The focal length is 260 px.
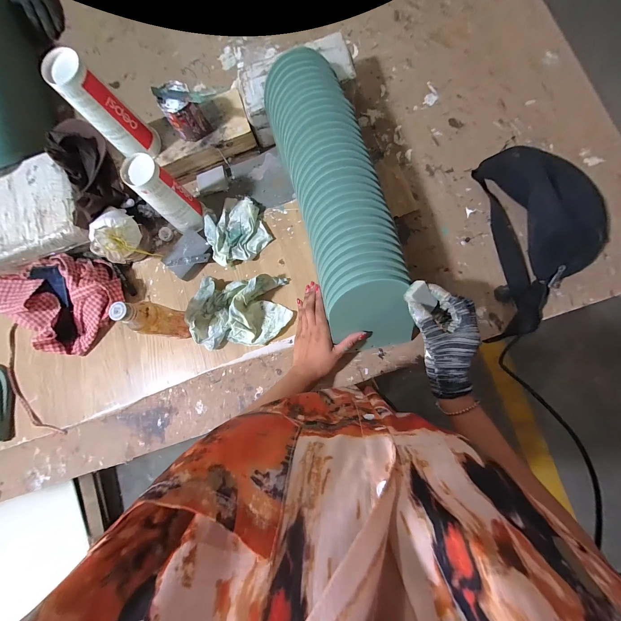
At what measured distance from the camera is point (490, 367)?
4.209ft

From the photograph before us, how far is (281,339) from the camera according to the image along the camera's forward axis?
544 millimetres

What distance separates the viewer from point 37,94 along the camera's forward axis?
68.6 cm

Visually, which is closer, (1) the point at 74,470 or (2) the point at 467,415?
(2) the point at 467,415

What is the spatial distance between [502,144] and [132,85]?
898 mm

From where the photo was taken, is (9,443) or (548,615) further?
(9,443)

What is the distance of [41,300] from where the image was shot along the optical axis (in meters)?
0.571

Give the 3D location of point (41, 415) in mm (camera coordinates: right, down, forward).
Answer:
(-599, 234, 584)

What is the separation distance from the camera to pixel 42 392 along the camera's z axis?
60.4 cm

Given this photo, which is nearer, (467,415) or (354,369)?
(467,415)

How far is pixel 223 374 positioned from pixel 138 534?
40.0cm

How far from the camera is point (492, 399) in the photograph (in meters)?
1.287

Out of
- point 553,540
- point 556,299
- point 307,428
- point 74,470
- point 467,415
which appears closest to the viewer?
point 553,540

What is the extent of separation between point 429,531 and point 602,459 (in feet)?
6.369

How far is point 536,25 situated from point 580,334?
1.356 m

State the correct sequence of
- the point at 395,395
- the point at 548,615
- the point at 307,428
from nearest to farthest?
the point at 548,615, the point at 307,428, the point at 395,395

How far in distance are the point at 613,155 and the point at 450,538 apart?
78.0cm

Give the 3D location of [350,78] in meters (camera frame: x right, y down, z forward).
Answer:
(0.077, -0.450, 0.508)

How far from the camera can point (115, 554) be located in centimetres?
13.8

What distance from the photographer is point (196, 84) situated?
0.655 meters

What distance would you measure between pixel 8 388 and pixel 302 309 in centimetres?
71.4

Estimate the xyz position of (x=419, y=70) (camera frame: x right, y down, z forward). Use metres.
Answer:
(0.246, -0.542, 0.591)

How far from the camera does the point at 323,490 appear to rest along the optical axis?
0.551ft
